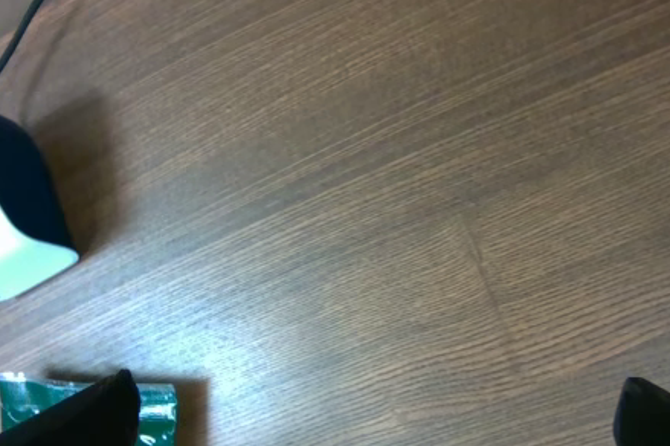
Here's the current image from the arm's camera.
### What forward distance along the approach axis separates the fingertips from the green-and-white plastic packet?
The axial distance from the jaws to the green-and-white plastic packet is 6.9 inches.

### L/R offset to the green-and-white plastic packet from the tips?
The TCP must translate sideways to align with the green-and-white plastic packet, by 9.1 inches left.

